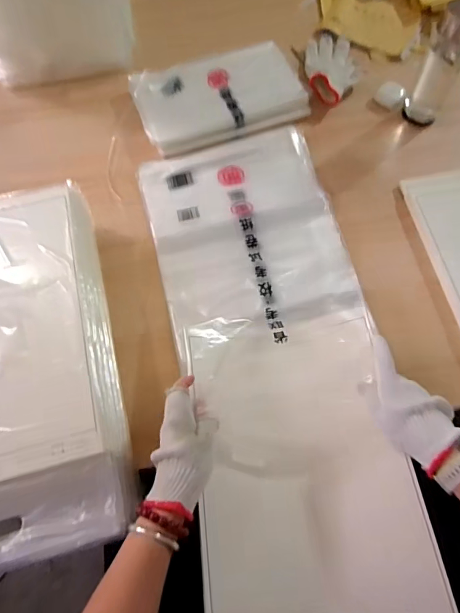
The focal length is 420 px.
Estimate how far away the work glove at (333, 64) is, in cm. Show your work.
Endpoints: (329, 32), (329, 106)
Real span ≈ 14.2 cm
Apparent span = 106 - 32 = 74 px
Depth = focal length × real span / apparent span = 420 × 14.2 / 74 = 80.6 cm
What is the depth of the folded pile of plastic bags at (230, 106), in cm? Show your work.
Endpoints: (140, 119), (297, 74)
Real span ≈ 30.4 cm
Apparent span = √((297 - 140)² + (119 - 74)²) = 163 px
Depth = focal length × real span / apparent span = 420 × 30.4 / 163 = 78.3 cm
